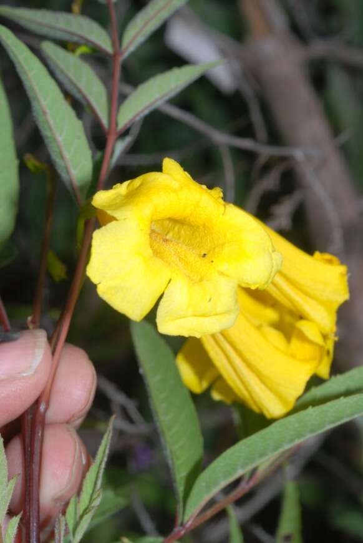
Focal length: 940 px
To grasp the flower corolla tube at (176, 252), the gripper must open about 3.7 cm.
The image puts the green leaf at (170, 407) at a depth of 22.6 cm.
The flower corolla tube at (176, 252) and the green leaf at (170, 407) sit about 4.2 cm from each other.
